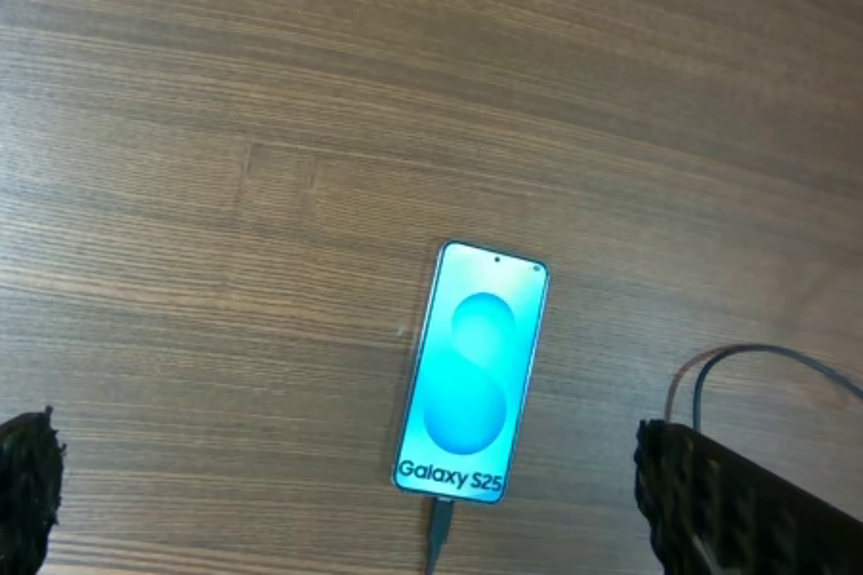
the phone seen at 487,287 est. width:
7 cm
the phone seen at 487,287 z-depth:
37 cm
